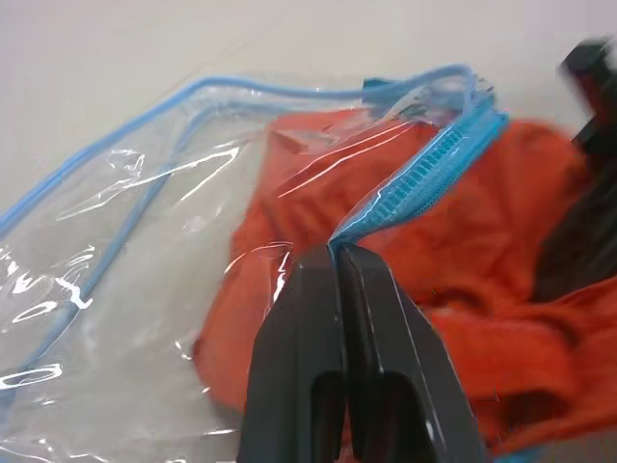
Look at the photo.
From the lens, the point at (613,84) is about 6 inches away.
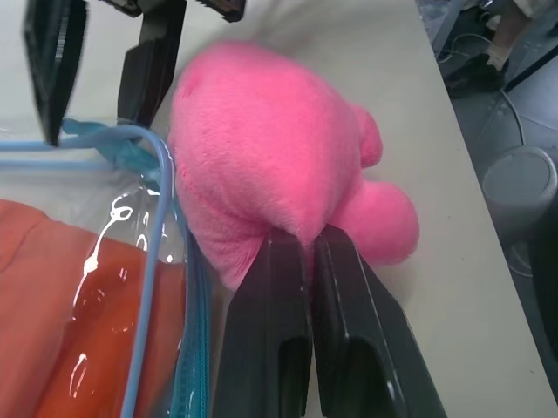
From the lens, the point at (233,203) is about 4 inches away.
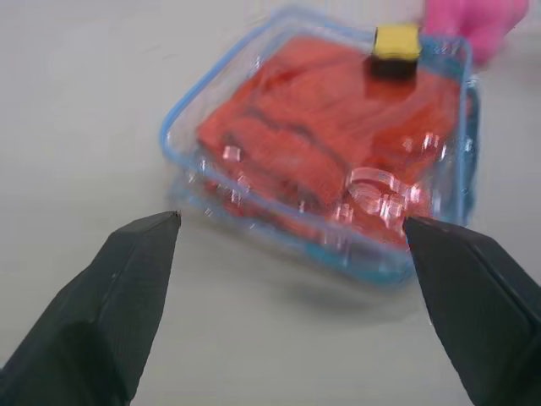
From the lens, the point at (427,269) is about 3 inches away.
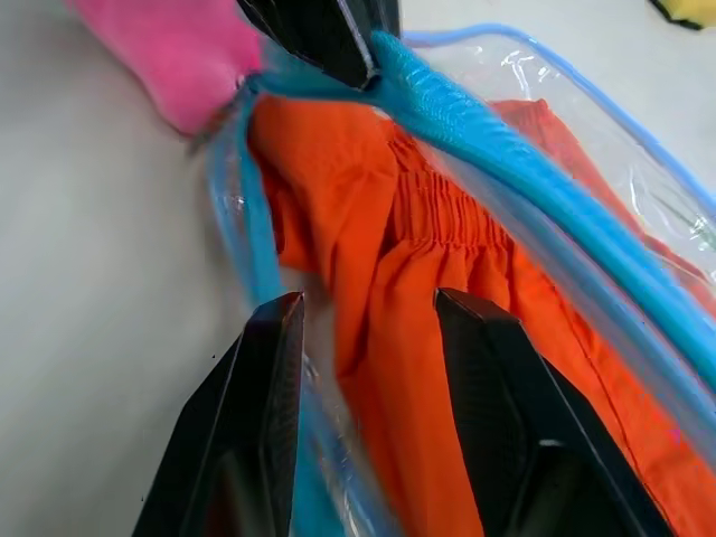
From the lens, the point at (364,339) is about 5 inches away.
